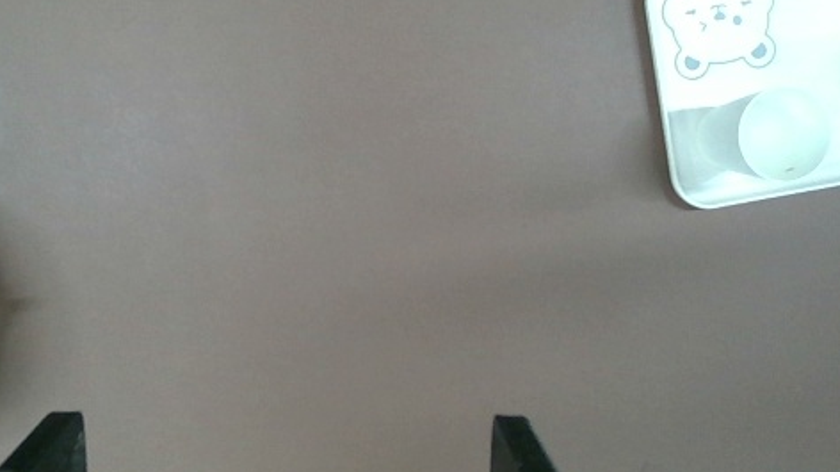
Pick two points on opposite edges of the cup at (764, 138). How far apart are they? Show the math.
Physical size ≈ 6.9 cm
Opposite edges: (764, 91), (764, 179)
Size in the image = 179 − 91 = 88 px
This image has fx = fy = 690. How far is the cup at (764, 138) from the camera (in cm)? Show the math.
Distance from the camera = focal length × physical size / size in the image = 690 × 6.9 / 88 = 54.1 cm
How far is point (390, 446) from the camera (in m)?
0.634
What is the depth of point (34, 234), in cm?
62.0
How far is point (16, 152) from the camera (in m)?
0.616
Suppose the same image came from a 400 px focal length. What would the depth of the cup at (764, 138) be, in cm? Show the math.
Distance from the camera = focal length × physical size / size in the image = 400 × 6.9 / 88 = 31.4 cm
